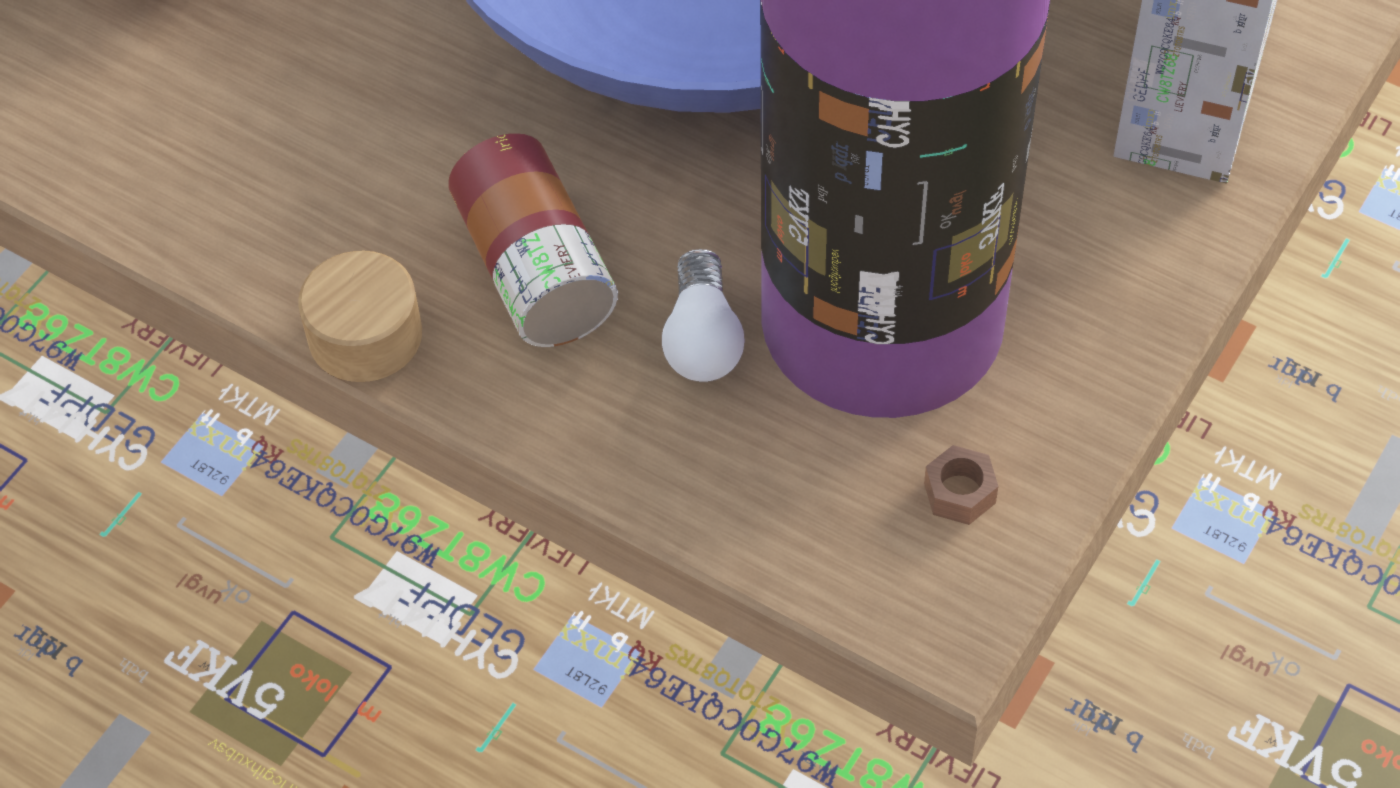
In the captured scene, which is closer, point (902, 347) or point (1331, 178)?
point (902, 347)

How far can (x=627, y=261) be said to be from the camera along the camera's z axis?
31.64 inches

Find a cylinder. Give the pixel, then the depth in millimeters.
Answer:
[360, 316], 767 millimeters

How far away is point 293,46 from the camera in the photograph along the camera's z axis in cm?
85.6

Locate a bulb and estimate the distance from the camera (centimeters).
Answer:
[702, 321], 76.0 centimeters

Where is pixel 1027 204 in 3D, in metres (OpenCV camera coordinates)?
(0.105, -0.061, 0.812)

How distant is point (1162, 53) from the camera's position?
2.540 feet

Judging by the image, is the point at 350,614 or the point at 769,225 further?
the point at 350,614

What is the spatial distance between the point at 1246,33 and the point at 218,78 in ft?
1.109

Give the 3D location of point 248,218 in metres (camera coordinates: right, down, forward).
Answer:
(-0.146, -0.057, 0.816)

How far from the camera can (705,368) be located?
2.501 feet

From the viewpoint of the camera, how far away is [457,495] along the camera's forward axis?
58.79 inches

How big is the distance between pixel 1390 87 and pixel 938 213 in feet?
3.433

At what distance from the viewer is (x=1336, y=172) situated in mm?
1609

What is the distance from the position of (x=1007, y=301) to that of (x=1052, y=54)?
0.121 meters

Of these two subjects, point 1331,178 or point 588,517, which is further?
point 1331,178

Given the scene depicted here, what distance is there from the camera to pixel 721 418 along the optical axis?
2.528 feet

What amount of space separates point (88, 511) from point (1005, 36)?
0.976 m

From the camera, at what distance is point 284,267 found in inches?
31.71
